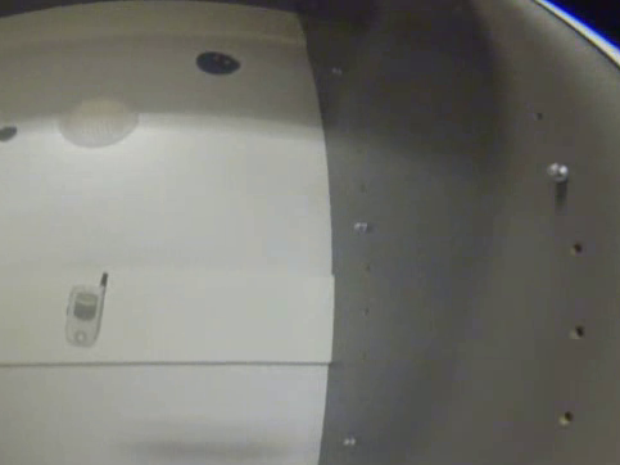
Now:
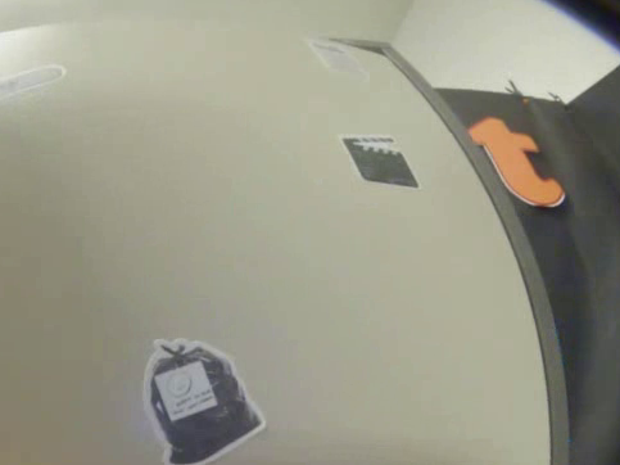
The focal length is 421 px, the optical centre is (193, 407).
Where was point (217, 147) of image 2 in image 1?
out of view
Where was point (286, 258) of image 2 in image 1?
out of view
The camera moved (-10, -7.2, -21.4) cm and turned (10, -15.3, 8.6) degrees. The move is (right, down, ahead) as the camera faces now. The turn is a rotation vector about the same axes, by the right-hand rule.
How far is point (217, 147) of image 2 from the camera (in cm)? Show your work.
Same point in image 1: out of view, so can't triangulate
Depth by eye: about 14.8 cm
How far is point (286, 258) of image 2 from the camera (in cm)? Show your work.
Same point in image 1: out of view, so can't triangulate
Depth by eye: about 14.8 cm
